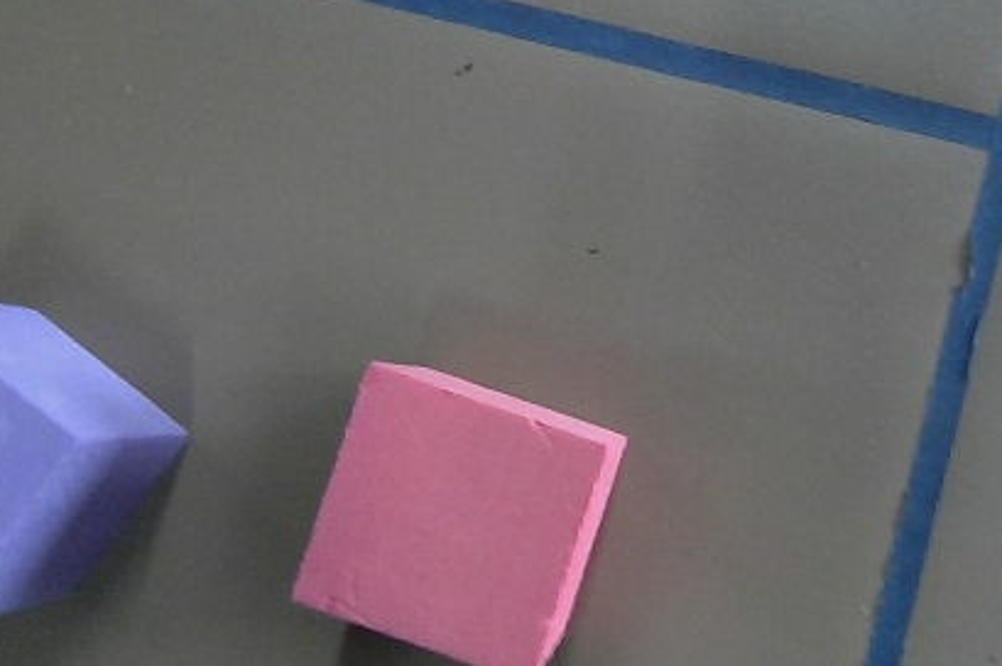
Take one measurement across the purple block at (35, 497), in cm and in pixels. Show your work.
Actual span: about 7.6 cm
Opposite edges: (35, 312), (35, 603)
Span in the image = 603 - 312 = 291 px
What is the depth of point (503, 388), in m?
0.30
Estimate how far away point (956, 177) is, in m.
0.30
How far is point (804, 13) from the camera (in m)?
0.30
